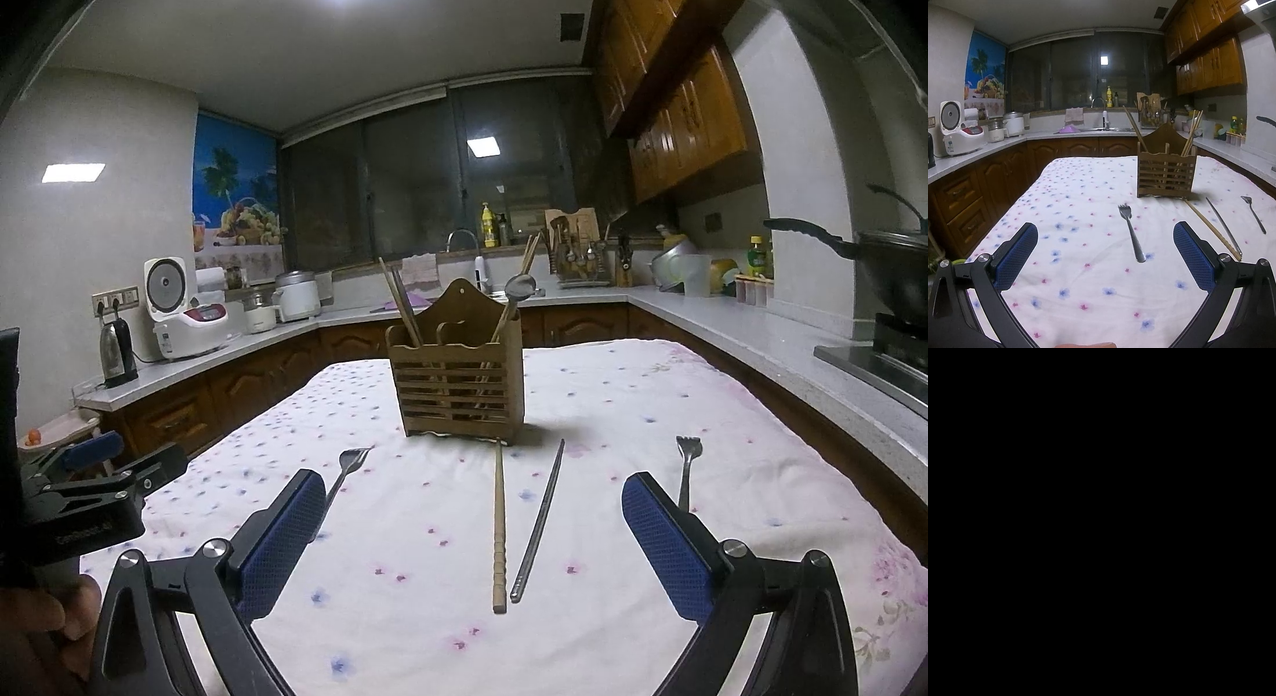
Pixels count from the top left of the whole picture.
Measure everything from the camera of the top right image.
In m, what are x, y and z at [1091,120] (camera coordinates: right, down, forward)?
(-0.125, -0.644, 1.914)

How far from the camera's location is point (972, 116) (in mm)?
1242

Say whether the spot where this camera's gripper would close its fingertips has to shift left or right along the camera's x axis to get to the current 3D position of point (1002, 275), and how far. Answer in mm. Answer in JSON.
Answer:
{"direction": "left", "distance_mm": 50}

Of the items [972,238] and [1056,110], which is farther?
[1056,110]

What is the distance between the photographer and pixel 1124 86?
1.907 m

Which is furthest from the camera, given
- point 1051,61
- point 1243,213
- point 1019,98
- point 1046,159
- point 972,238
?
point 1019,98

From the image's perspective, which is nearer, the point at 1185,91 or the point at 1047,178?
the point at 1047,178

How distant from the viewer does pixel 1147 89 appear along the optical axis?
1872mm

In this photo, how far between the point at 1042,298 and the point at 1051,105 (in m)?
2.265

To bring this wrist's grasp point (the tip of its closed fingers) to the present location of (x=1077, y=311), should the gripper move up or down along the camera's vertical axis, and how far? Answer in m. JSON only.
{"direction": "down", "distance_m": 0.123}

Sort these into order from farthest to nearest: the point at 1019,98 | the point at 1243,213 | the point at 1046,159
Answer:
the point at 1019,98 → the point at 1046,159 → the point at 1243,213

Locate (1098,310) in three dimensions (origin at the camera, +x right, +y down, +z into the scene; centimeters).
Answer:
(-0.4, 15.8, 14.2)

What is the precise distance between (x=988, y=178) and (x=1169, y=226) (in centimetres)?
113.5

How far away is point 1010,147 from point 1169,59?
2.056 metres

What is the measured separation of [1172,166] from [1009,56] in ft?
9.050

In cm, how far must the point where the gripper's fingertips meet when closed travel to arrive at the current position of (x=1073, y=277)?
12.8

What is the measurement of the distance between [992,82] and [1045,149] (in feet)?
4.439

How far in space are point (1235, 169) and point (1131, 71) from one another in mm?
1839

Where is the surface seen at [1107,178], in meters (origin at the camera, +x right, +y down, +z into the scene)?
(0.017, 0.014, 0.536)

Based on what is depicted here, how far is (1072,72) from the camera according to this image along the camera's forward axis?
6.218ft

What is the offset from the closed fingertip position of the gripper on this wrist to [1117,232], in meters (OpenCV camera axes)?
(0.026, 0.070, 0.156)

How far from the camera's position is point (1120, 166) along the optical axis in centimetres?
64.8

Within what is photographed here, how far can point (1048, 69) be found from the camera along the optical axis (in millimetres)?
1882

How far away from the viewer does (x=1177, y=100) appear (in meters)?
1.872

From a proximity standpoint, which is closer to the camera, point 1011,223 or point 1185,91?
point 1011,223

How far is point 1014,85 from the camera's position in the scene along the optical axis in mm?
1946

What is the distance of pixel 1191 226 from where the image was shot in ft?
0.923
